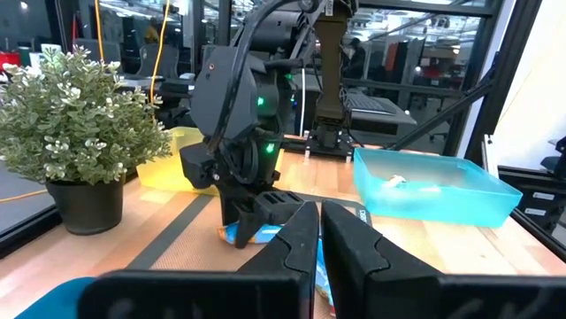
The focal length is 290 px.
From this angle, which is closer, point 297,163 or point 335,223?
point 335,223

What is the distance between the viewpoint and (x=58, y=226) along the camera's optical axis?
0.374 m

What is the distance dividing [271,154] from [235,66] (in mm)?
118

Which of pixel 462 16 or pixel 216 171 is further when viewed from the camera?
pixel 462 16

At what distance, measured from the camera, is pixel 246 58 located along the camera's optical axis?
9.72 inches

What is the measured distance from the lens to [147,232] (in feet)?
1.256

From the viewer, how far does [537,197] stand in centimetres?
70.1

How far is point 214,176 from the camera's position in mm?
307

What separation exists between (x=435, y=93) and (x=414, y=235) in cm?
311.7

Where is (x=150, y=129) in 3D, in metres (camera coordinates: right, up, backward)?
(-0.172, 0.041, -0.364)

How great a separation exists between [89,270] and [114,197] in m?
0.094

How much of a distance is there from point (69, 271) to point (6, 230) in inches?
3.88

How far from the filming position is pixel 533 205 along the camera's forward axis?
0.708 metres

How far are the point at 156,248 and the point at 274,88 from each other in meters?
0.246

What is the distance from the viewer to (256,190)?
0.328 meters

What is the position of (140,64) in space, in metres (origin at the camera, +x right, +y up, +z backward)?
(-1.486, 0.998, -2.902)

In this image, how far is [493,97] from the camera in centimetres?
65.7

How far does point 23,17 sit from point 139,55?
912mm

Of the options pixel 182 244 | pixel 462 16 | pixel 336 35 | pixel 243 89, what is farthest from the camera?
pixel 462 16

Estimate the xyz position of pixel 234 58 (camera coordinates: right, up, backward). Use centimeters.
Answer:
(-4.3, 8.6, -23.9)

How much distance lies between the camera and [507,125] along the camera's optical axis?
2.536m

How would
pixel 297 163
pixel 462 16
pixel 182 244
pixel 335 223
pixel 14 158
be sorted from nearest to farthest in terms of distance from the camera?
pixel 335 223 < pixel 14 158 < pixel 182 244 < pixel 297 163 < pixel 462 16

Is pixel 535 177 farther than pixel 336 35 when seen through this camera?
Yes
